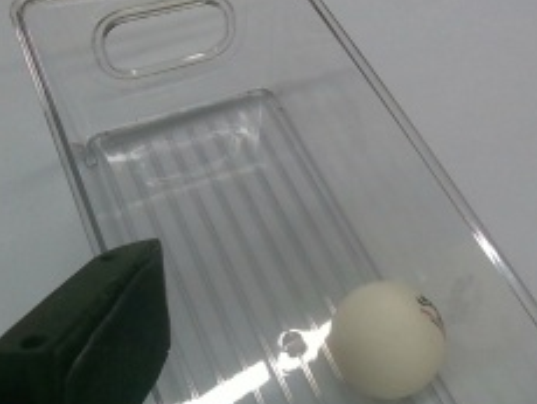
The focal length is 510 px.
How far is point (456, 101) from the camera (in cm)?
26.7
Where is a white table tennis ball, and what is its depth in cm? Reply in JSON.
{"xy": [386, 330], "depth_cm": 16.4}
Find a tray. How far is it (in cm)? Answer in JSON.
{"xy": [246, 155], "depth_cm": 23.4}
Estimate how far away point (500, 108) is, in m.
0.269
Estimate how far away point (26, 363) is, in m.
0.061
